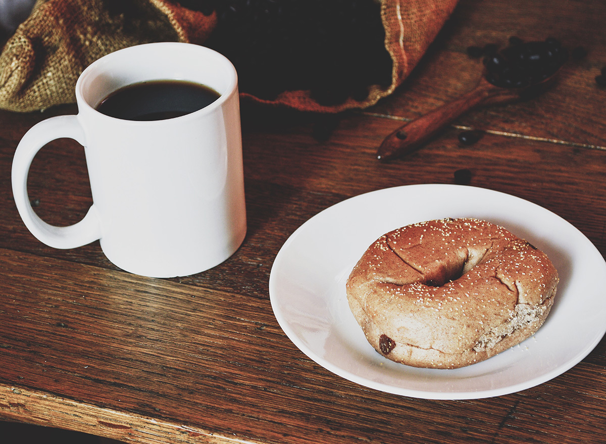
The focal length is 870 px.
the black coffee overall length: 6.4 centimeters
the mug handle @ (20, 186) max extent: 6.3 centimeters
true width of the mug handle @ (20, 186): 4.0 centimeters
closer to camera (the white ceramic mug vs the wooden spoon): The white ceramic mug
